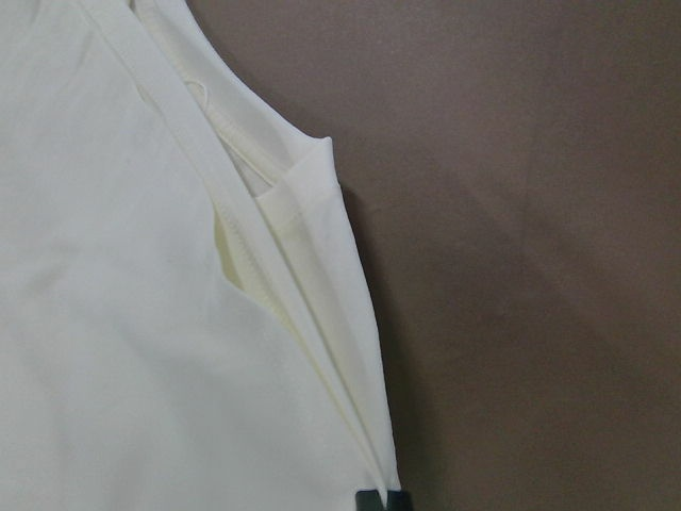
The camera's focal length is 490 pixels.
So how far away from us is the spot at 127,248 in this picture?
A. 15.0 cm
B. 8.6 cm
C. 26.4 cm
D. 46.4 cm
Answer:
C
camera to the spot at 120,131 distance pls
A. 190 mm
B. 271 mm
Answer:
B
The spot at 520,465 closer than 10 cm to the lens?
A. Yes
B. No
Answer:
B
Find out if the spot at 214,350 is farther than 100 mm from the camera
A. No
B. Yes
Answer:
B
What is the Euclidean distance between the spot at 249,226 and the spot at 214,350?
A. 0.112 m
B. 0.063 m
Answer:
B
